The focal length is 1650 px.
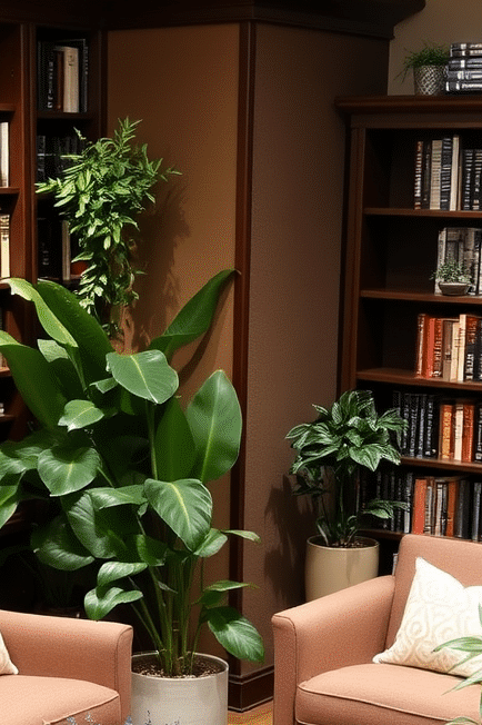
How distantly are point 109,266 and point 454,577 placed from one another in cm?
158

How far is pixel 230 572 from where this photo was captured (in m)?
5.57

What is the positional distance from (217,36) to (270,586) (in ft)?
6.02

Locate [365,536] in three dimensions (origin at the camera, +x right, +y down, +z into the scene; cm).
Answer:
(44, 61, 576)

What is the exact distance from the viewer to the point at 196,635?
4.98 m

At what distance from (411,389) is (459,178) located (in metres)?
0.76

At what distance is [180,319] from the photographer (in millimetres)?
5363

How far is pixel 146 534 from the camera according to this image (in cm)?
516

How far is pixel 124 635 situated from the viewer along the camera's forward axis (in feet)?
14.5

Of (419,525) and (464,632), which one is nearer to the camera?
(464,632)

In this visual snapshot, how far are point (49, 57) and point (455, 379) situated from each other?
174cm

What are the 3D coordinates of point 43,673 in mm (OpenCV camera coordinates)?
(-539, 849, 4445)

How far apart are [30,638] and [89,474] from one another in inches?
21.7

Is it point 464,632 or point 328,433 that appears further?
point 328,433

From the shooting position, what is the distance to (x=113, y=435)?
507 centimetres

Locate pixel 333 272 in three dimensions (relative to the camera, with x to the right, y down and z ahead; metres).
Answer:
(0.32, -0.31, 5.91)

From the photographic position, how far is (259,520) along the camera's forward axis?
5.56 metres

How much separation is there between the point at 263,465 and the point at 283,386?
28cm

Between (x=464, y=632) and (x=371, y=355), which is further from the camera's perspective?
(x=371, y=355)

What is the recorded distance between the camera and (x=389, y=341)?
6.10 meters

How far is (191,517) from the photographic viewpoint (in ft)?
15.2
